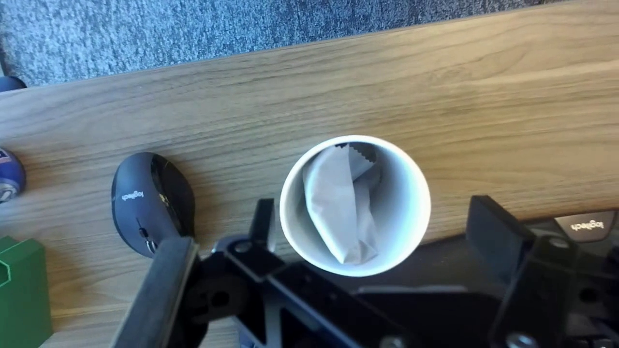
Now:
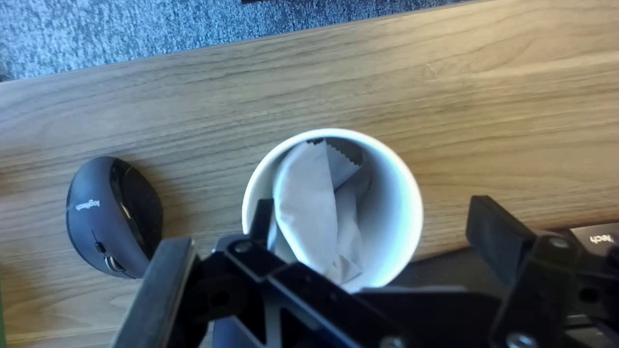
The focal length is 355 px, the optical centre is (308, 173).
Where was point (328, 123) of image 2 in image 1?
[344, 123]
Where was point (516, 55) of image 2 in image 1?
[513, 65]
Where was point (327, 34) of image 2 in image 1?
[345, 44]
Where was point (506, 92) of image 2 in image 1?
[502, 97]
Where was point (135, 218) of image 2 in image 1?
[174, 206]
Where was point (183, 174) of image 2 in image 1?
[213, 168]
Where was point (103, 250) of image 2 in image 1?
[146, 235]
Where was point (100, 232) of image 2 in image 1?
[143, 219]
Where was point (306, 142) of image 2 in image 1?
[335, 146]
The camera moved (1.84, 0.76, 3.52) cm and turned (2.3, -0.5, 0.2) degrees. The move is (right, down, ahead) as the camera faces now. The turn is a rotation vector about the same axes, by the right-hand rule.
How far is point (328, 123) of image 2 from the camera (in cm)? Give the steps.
In image 1: (344, 123)
Lens distortion: small
Corrected for the turn = (344, 123) rotated by (-2.3, 0.5, -0.2) degrees = (347, 137)
Parallax in x = 347 - 328 = 19 px
Pixels from centre = 347 - 308 = 39 px
Depth = (focal length × move right - pixels from centre × move ahead) / parallax = (355 × 1.84 - 39 × 3.52) / 19 = (653.2 - 137.28) / 19 = 515.92 / 19 = 27.2 cm
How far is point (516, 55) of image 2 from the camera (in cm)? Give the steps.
In image 1: (513, 65)
Lens distortion: small
Corrected for the turn = (513, 65) rotated by (-2.3, 0.5, -0.2) degrees = (514, 79)
Parallax in y = 79 - 55 = 24 px
Pixels from centre = 79 - 173 = -94 px
Depth = (focal length × move down - pixels from centre × move ahead) / parallax = (355 × 0.76 - (-94) × 3.52) / 24 = (269.8 - (-330.88)) / 24 = 600.68 / 24 = 25.0 cm
